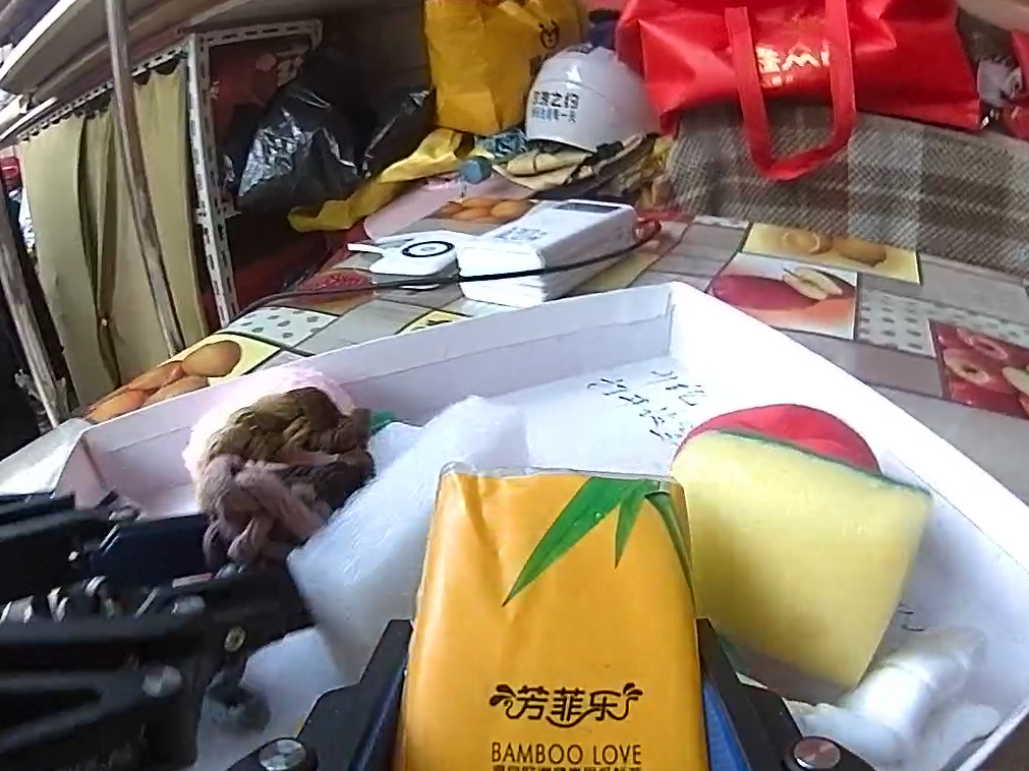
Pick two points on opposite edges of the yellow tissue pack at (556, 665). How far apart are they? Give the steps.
Actual span ~ 4.6 cm
Opposite edges: (408, 664), (698, 667)
Span in the image = sqrt((698 - 408)**2 + (667 - 664)**2) = 290 px
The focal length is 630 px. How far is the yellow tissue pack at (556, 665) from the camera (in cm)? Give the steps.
Depth = focal length * actual span / span in the image = 630 * 4.6 / 290 = 10.0 cm
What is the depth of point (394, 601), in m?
0.141
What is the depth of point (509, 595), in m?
0.103
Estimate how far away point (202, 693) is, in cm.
9.9
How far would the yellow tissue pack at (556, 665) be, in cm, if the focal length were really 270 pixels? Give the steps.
Depth = focal length * actual span / span in the image = 270 * 4.6 / 290 = 4.3 cm
